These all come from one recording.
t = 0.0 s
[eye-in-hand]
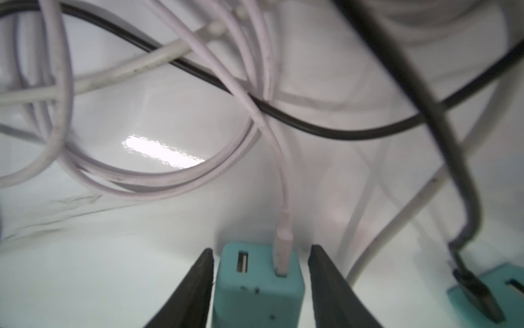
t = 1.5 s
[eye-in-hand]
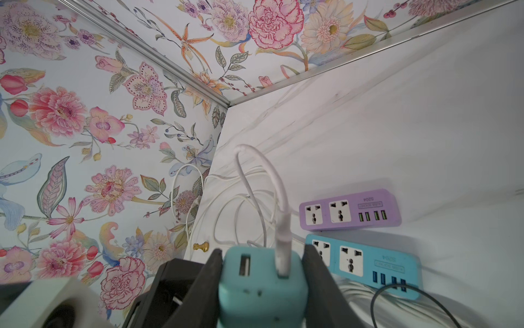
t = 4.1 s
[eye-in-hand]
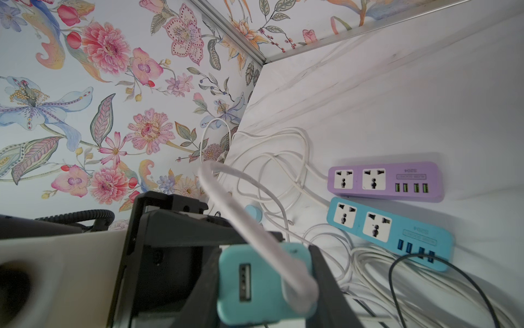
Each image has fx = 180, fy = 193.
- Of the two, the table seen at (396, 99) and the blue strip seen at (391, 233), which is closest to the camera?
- The blue strip.
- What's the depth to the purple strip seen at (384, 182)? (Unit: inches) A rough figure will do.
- Roughly 11 inches.
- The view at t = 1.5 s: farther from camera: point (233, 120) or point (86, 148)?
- Point (233, 120).
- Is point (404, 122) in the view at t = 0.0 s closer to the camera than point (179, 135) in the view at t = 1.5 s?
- Yes.
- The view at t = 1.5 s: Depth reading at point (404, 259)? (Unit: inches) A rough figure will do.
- Roughly 9 inches.
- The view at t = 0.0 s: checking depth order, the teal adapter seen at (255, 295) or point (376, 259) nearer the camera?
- The teal adapter seen at (255, 295).
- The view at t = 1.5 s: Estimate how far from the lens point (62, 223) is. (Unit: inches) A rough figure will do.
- Roughly 21 inches.
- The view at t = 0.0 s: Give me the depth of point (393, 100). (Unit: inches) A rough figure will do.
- Roughly 3 inches.
